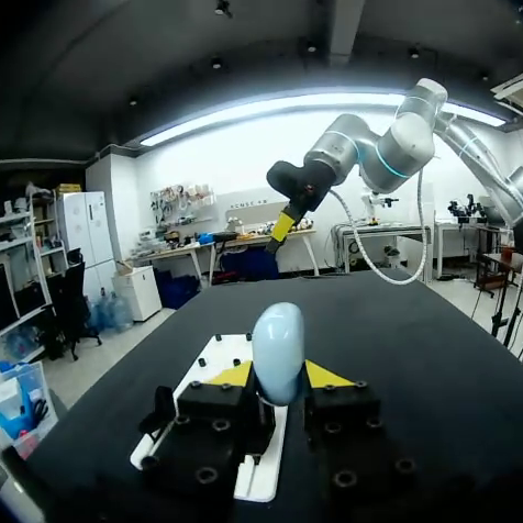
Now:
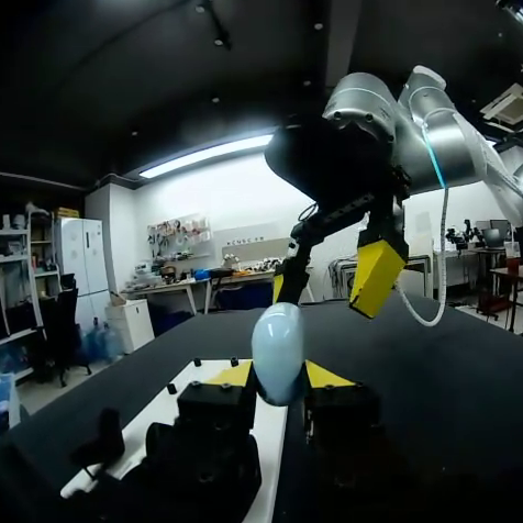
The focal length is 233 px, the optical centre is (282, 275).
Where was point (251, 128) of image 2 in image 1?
[255, 93]
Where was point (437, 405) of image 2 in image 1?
[402, 383]
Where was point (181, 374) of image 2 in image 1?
[207, 349]
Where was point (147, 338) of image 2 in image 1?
[155, 306]
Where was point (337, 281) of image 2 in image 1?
[339, 245]
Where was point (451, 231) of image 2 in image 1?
[453, 204]
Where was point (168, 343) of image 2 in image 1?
[188, 318]
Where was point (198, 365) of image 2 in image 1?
[219, 340]
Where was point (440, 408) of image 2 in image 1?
[403, 384]
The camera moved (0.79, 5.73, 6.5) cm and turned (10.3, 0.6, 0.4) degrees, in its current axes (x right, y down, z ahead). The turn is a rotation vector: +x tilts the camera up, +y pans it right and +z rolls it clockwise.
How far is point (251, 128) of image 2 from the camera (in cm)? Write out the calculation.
Same point in image 1: (255, 93)
Lens distortion: too large to triangulate
Estimated depth ≈ 268.9 cm
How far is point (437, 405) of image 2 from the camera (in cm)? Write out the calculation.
Same point in image 1: (402, 383)
Lens distortion: too large to triangulate
Estimated depth ≈ 15.7 cm
